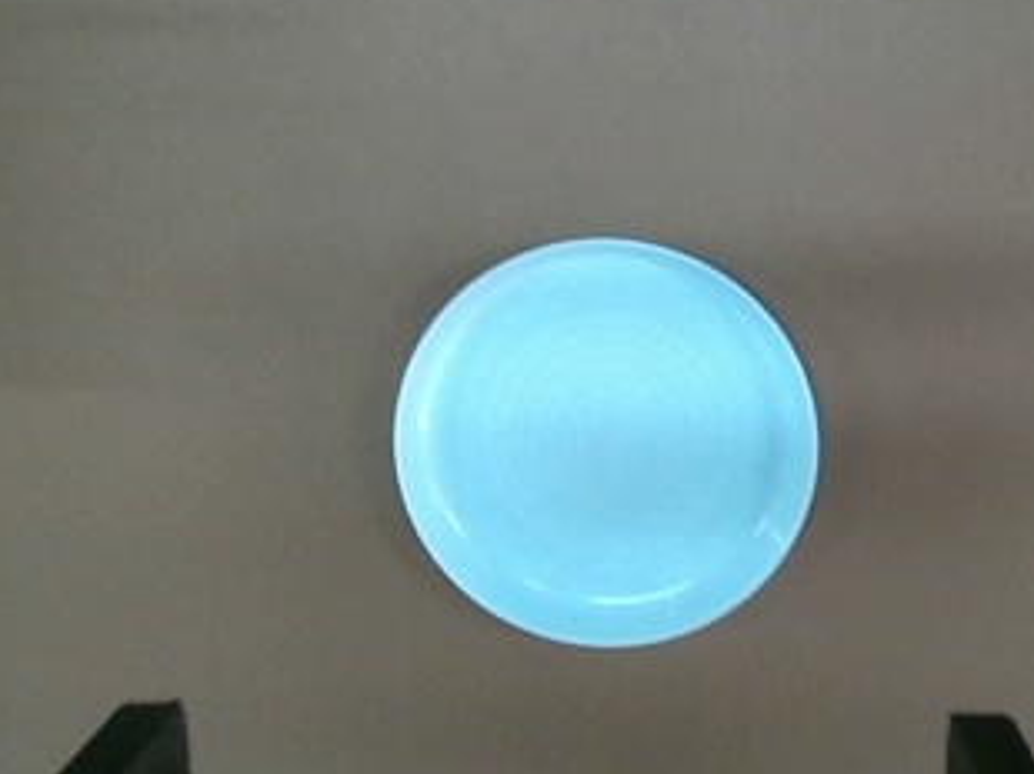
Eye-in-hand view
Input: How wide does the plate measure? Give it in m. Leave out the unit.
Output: 0.186
